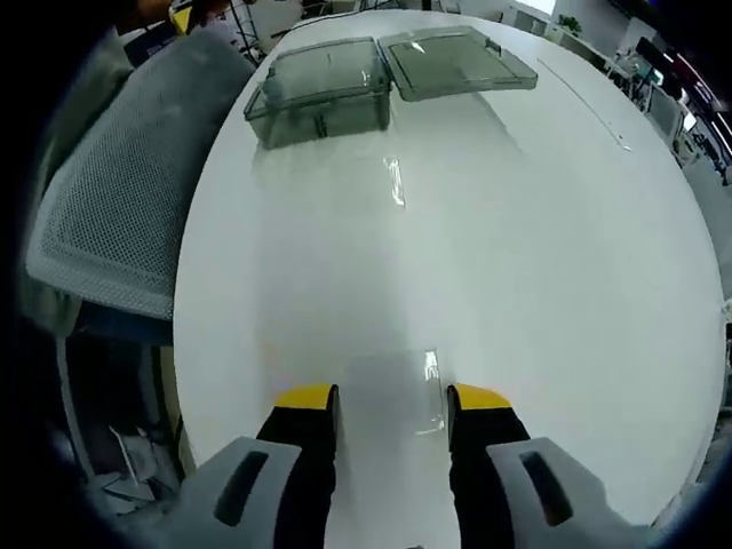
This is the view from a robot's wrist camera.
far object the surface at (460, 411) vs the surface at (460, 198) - The surface at (460, 198)
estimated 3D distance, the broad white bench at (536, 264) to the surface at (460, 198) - 2.8 inches
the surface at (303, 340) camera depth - 5.1 inches
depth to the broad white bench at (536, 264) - 5.6 inches
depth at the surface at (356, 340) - 5.1 inches
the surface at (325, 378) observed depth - 4.9 inches
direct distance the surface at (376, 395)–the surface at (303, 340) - 2.0 inches
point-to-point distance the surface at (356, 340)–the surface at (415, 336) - 1.3 inches
